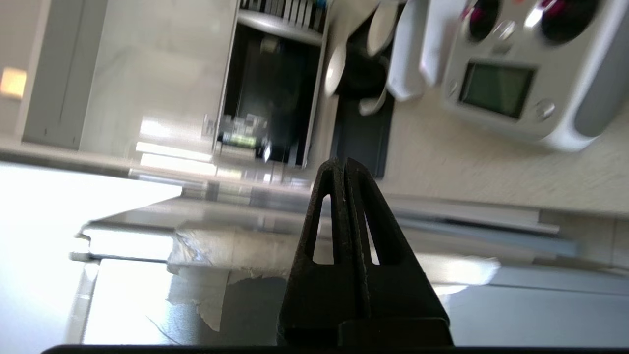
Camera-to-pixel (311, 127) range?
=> roughly 100.5 cm
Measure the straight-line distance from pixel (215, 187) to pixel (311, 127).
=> roughly 39.7 cm
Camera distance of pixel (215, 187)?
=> roughly 72.6 cm
